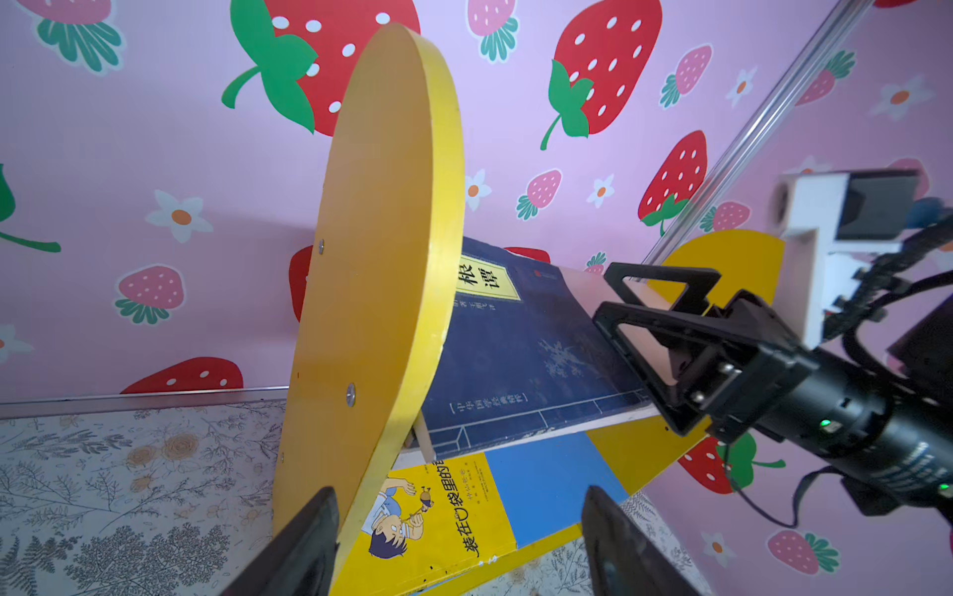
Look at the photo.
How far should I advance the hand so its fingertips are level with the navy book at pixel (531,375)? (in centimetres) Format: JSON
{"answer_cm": 9}
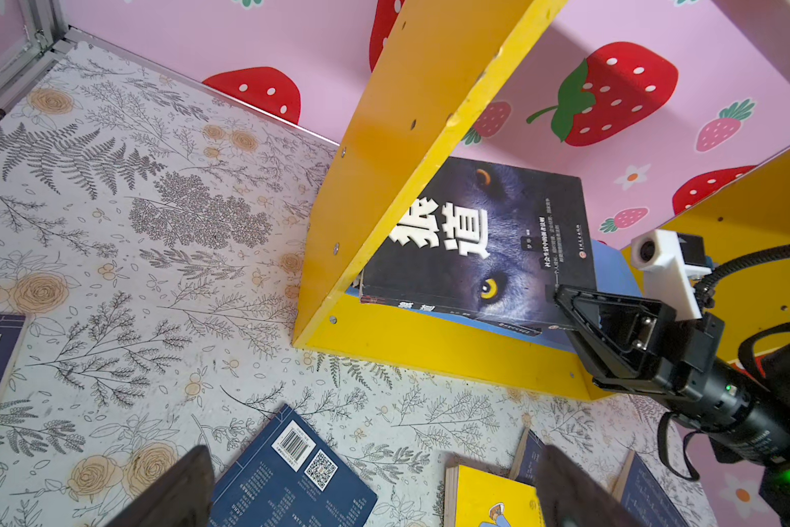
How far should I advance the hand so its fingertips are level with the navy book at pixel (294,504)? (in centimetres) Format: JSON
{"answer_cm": 13}
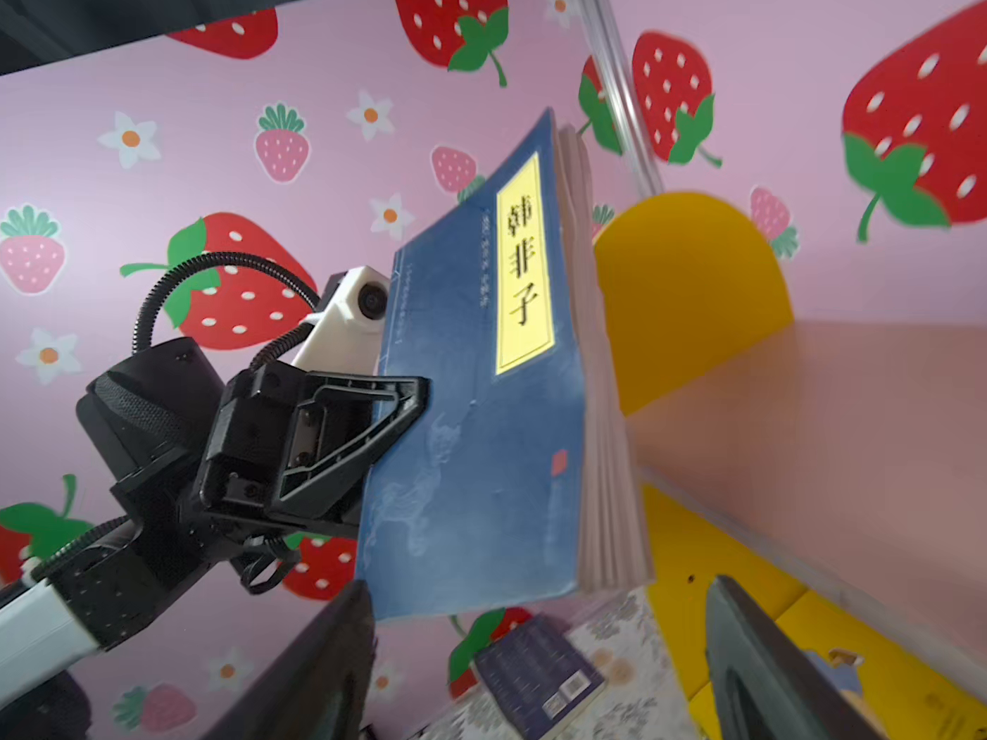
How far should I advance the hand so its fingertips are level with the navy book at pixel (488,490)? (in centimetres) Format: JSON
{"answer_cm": 6}
